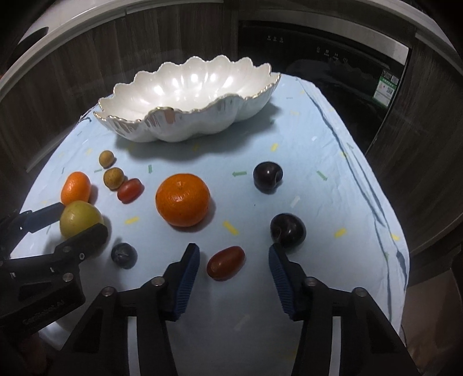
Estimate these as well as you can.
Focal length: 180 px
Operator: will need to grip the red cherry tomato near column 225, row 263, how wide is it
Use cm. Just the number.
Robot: 2.0
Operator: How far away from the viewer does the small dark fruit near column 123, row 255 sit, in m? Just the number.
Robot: 0.119
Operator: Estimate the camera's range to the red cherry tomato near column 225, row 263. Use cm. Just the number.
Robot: 11.6
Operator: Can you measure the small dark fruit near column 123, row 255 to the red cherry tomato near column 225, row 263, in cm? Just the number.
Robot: 8.3
